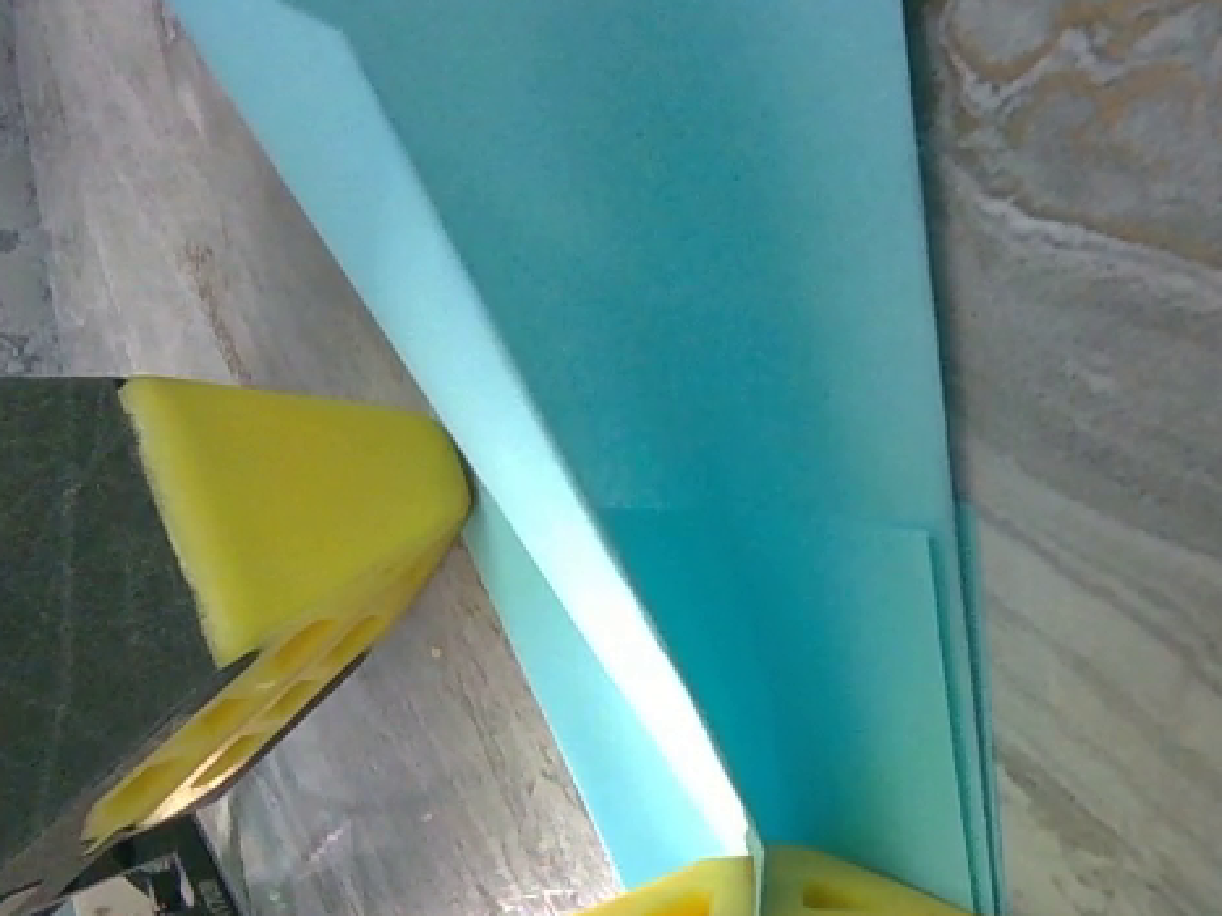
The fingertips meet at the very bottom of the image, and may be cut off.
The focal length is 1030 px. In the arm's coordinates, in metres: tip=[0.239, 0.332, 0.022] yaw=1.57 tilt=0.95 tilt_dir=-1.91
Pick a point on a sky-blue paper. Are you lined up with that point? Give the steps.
Sky-blue paper: pixel (592, 134)
Where the gripper would land if lowered vertically: (805, 882)
Error right in the picture ≈ -0.012 m
Error up in the picture ≈ 0.069 m
Picture right, in the arm's axes = (cos(yaw), sin(yaw)) = (cos(1.57), sin(1.57)) = (0.001, 1.000)
Picture up, in the arm's axes = (-sin(yaw), cos(yaw)) = (-1.000, 0.001)
Move = error right · picture right + error up · picture up = -0.012 · (0.001, 1.000) + 0.069 · (-1.000, 0.001) = (-0.069, -0.012) m
Goal = tip + move = (0.239, 0.332) + (-0.069, -0.012) = (0.170, 0.320) m
Distance to move = √((-0.069)² + (-0.012)²) = 0.070 m
Lined up (within 0.02 m)? 0.070 ≥ 0.02, so no
